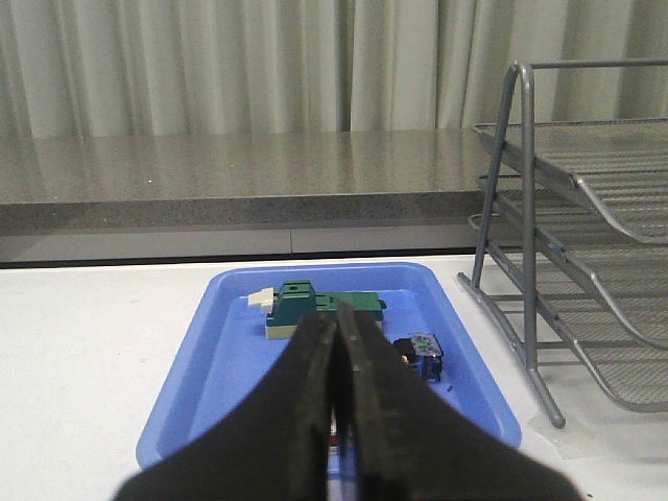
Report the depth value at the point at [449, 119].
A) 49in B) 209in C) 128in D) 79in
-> A) 49in
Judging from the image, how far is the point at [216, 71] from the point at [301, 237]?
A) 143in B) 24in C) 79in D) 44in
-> B) 24in
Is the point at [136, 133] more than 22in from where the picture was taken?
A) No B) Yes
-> B) Yes
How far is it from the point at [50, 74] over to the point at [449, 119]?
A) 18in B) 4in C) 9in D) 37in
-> D) 37in
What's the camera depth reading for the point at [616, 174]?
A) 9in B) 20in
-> B) 20in
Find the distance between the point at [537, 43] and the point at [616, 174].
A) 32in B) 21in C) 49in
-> A) 32in
